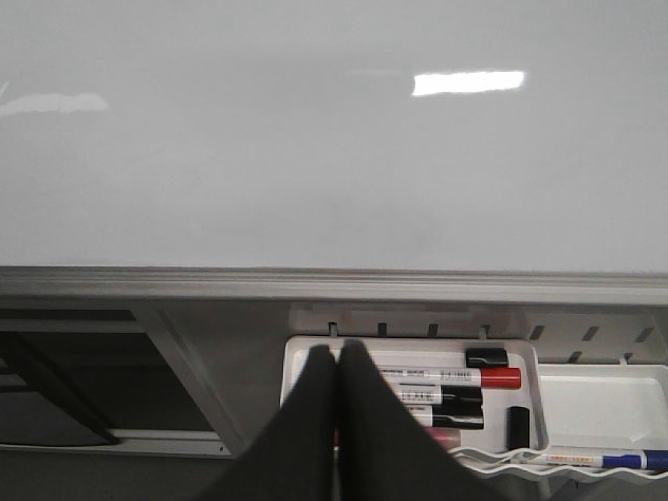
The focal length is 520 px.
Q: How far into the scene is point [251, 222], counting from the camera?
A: 0.288 m
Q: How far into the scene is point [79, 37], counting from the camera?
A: 0.264 m
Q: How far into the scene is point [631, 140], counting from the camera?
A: 0.254 m
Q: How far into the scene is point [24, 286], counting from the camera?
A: 0.310 m
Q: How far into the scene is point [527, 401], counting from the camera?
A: 0.391 m
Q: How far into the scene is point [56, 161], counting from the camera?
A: 0.287 m
